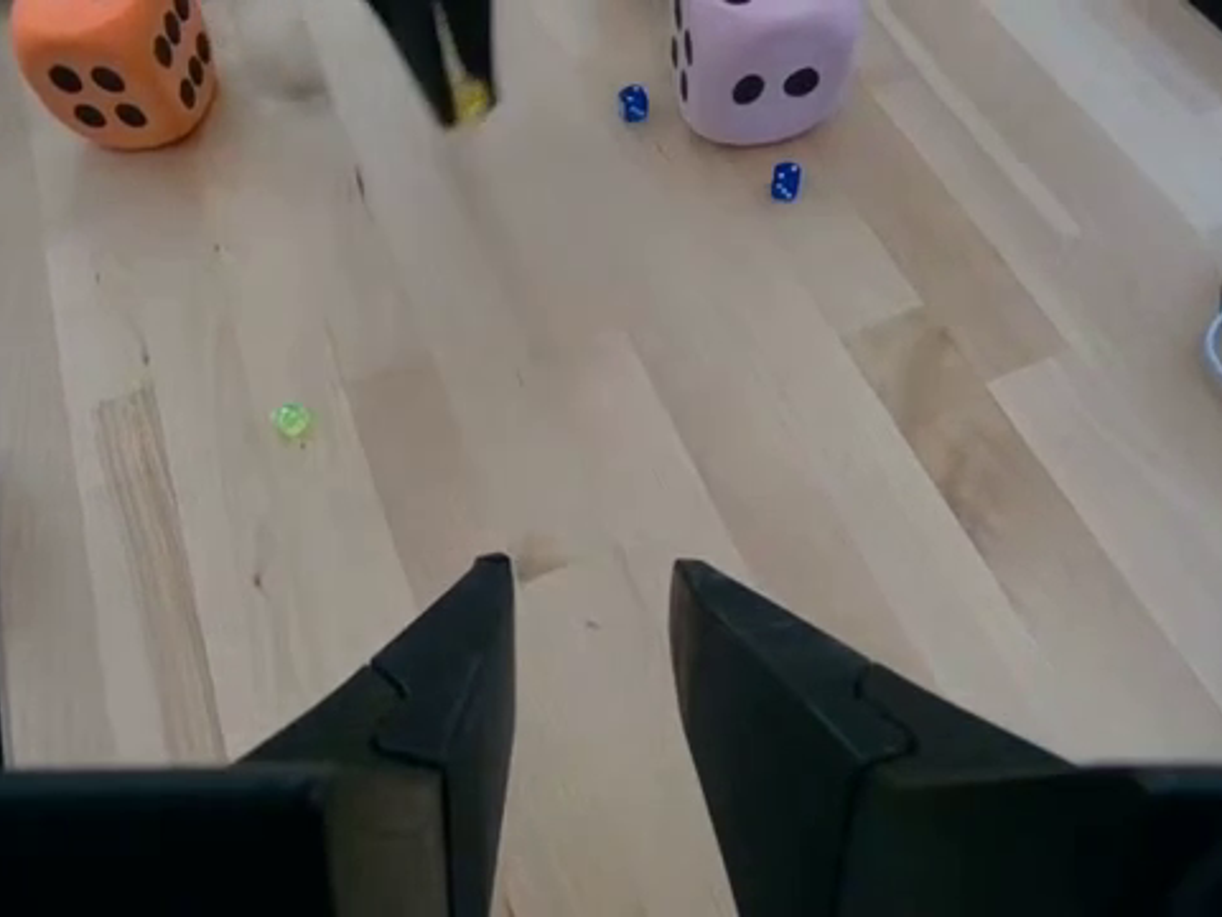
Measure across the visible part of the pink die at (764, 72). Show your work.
True span ~ 8.6 cm
Opposite edges: (675, 72), (849, 72)
Span in the image = 849 - 675 = 174 px
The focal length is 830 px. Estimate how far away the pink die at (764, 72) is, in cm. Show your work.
Depth = focal length * true span / span in the image = 830 * 8.6 / 174 = 41.0 cm
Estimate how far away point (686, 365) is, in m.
0.401
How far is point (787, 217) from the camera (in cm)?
43.2
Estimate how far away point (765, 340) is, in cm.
40.3
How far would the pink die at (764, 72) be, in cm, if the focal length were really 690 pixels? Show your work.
Depth = focal length * true span / span in the image = 690 * 8.6 / 174 = 34.1 cm
